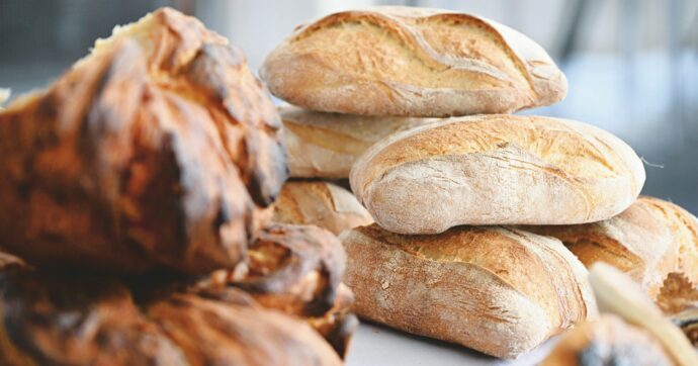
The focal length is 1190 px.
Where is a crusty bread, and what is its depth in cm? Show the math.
Position in the image: (412, 64)
Endpoints: (266, 61), (563, 76)
Size in the image = sqrt((563 - 266)**2 + (76 - 61)**2) = 297 px
Physical size ~ 25.9 cm
Depth = focal length * physical size / size in the image = 1190 * 25.9 / 297 = 103.8 cm
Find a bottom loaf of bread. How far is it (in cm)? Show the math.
Position in the image: (469, 285)
Endpoints: (346, 271), (595, 303)
Size in the image = sqrt((595 - 346)**2 + (303 - 271)**2) = 251 px
Physical size ~ 19.3 cm
Depth = focal length * physical size / size in the image = 1190 * 19.3 / 251 = 91.5 cm
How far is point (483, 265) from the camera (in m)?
0.907
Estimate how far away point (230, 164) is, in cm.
62.2
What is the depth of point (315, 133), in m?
1.102
